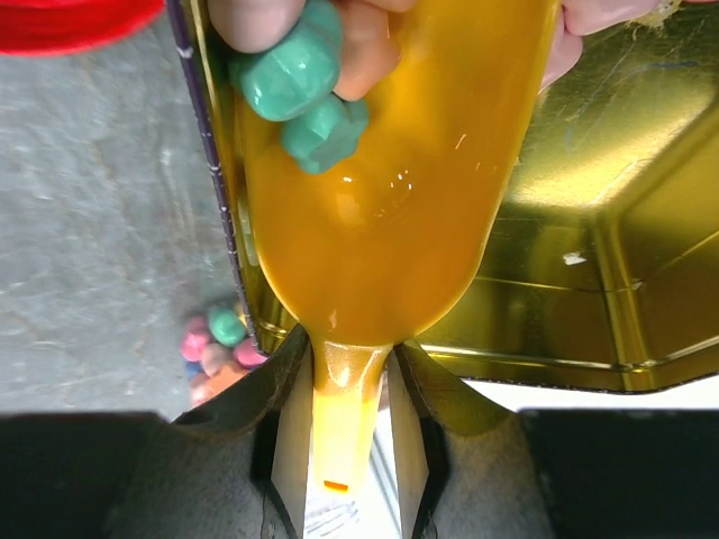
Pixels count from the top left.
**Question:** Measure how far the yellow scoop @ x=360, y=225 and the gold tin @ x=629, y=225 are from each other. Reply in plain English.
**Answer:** approx 5.8 inches

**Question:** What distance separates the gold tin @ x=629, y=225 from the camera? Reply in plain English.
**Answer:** Around 7.6 inches.

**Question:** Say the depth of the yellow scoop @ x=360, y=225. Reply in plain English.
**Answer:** Somewhere near 4.3 inches.

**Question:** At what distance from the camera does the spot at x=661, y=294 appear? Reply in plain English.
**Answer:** About 7.2 inches from the camera.

